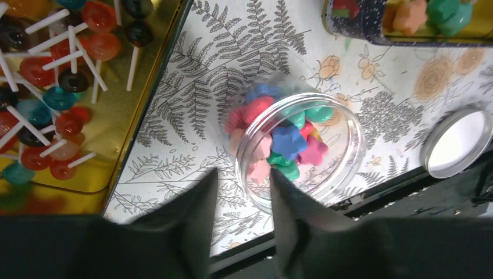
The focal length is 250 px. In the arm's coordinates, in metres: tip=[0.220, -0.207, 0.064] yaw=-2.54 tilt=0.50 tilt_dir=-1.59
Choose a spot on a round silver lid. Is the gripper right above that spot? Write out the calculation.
Round silver lid: pixel (459, 139)
Going straight down, the gripper lands at: (238, 163)
Gap right in the image ≈ 0.273 m
Gap up in the image ≈ -0.042 m (measured in the arm's xy plane; from this camera angle, the point appears above the landing spot)
Image right, in the arm's axes = (cos(yaw), sin(yaw)) = (cos(-2.54), sin(-2.54)) = (-0.824, -0.566)
Image up, in the arm's axes = (-sin(yaw), cos(yaw)) = (0.566, -0.824)
Move = gap right × image right + gap up × image up = 0.273 × (-0.824, -0.566) + (-0.042) × (0.566, -0.824) = (-0.249, -0.120) m
New position = tip + move = (0.220, -0.207) + (-0.249, -0.120) = (-0.029, -0.327) m
Length of the move = √((-0.249)² + (-0.120)²) = 0.276 m
Lined up (within 0.02 m)? 0.276 ≥ 0.02, so no
